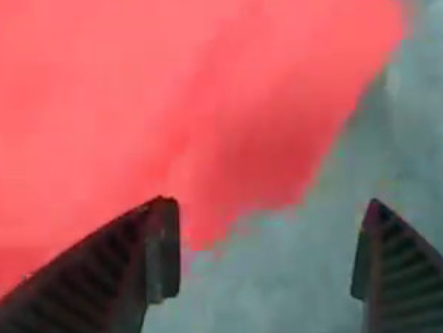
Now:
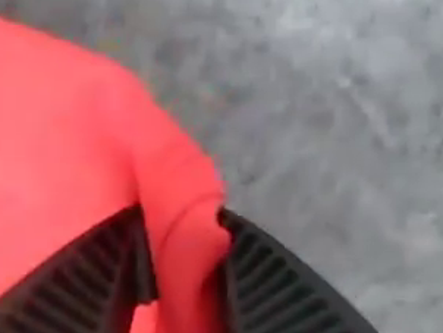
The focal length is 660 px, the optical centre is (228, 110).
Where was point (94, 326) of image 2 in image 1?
on the gripper
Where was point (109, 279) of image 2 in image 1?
on the gripper
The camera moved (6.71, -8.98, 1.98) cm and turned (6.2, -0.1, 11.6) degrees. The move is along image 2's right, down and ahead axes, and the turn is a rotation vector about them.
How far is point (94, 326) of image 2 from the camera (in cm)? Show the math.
Same point in image 1: it moves with the camera, so can't triangulate
Estimated depth ≈ 9.7 cm
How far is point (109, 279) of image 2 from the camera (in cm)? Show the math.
Same point in image 1: it moves with the camera, so can't triangulate
Estimated depth ≈ 10.9 cm
